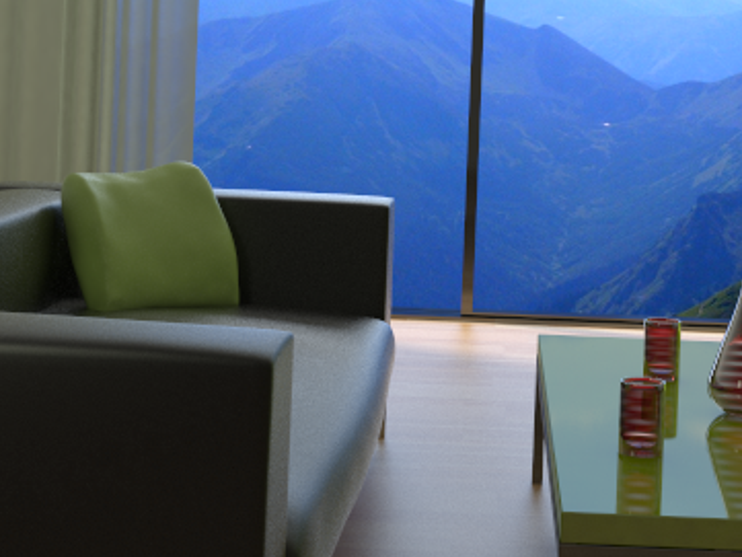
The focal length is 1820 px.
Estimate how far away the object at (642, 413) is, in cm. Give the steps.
Edges: (643, 377), (640, 459)
Actual span ≈ 13.6 cm
Apparent span = √((643 − 640)² + (459 − 377)²) = 82 px
Depth = focal length × actual span ÷ apparent span = 1820 × 13.6 ÷ 82 = 301.9 cm
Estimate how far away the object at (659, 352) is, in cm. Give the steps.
Edges: (662, 317), (662, 377)
Actual span ≈ 12.5 cm
Apparent span = 377 − 317 = 60 px
Depth = focal length × actual span ÷ apparent span = 1820 × 12.5 ÷ 60 = 379.2 cm
